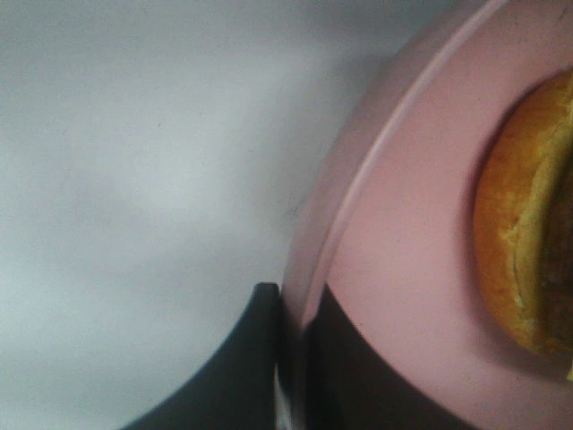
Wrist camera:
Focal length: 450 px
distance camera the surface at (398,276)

13.9 cm

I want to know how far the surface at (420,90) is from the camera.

8.7 cm

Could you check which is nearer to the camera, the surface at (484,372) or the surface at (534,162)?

the surface at (534,162)

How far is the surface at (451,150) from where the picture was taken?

13.6 cm

